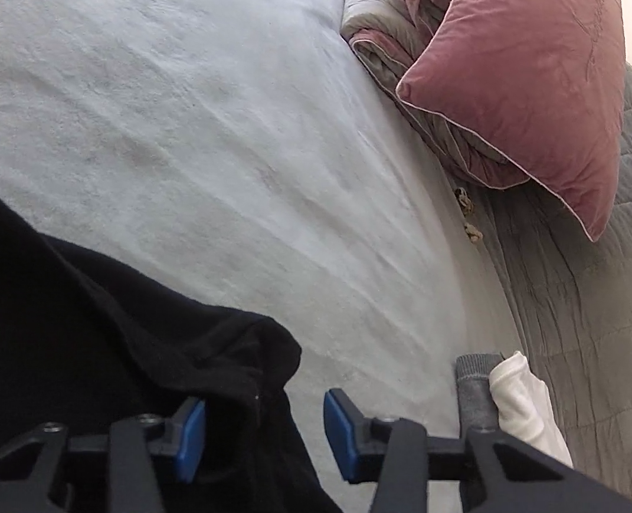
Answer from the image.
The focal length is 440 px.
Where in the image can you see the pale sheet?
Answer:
<154, 115>
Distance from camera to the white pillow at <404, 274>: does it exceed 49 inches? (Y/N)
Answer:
No white pillow in view, so I can't say.
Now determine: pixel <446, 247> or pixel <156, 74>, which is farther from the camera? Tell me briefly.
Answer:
Pixel <446, 247> is the farther one.
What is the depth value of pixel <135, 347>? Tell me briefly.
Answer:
Somewhere near 5.5 inches.
